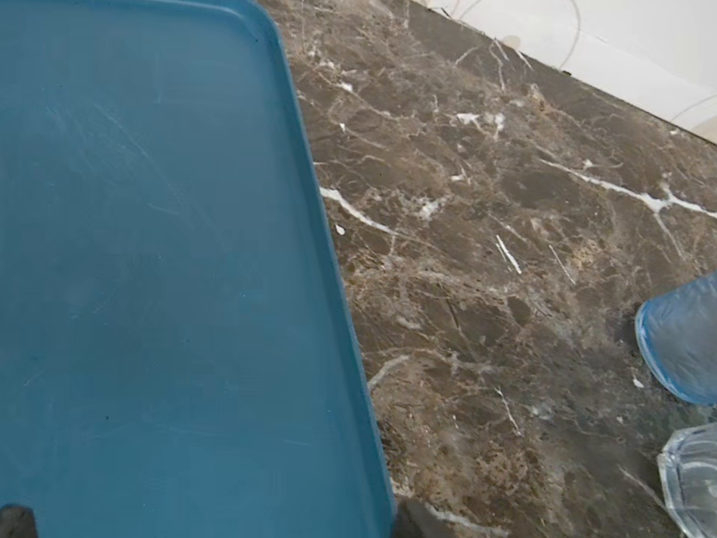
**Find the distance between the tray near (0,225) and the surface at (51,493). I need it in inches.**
~4.6 inches

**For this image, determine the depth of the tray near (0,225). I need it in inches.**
~8.1 inches

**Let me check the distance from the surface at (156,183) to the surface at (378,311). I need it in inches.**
~5.5 inches

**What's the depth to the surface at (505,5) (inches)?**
~18.7 inches

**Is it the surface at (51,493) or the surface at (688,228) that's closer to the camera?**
the surface at (51,493)

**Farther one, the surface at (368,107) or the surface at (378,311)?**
the surface at (368,107)

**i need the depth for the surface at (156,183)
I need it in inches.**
~10.1 inches

